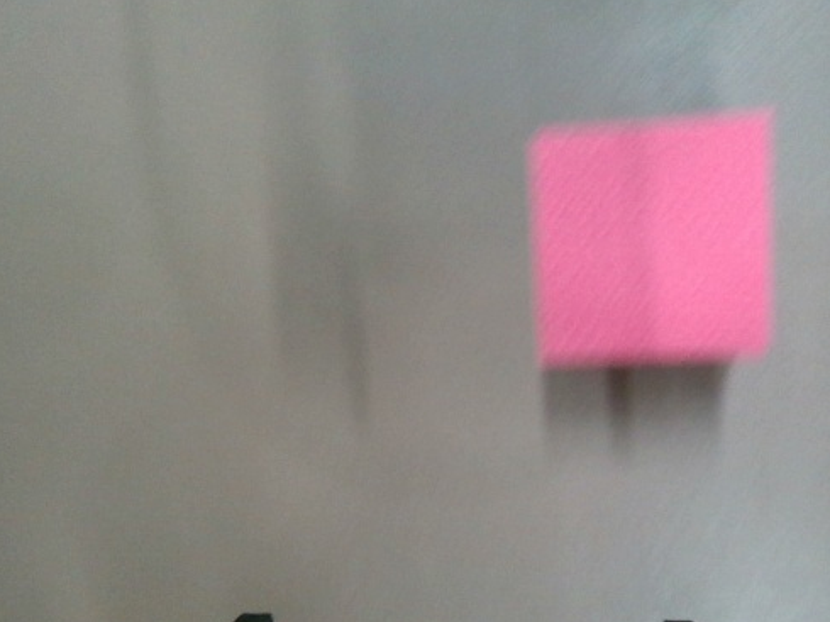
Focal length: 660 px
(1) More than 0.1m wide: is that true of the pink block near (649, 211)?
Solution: no
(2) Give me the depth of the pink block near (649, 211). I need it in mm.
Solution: 169mm
